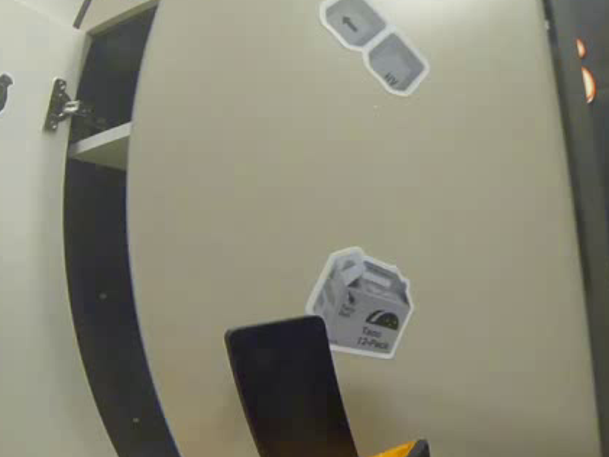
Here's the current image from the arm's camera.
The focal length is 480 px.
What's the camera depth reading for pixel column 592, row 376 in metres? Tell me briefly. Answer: I'd say 0.239 m.
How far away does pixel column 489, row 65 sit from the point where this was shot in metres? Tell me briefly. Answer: Close to 0.267 m.
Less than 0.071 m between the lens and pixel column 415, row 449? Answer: No
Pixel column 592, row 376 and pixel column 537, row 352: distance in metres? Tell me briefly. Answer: Approximately 0.046 m.
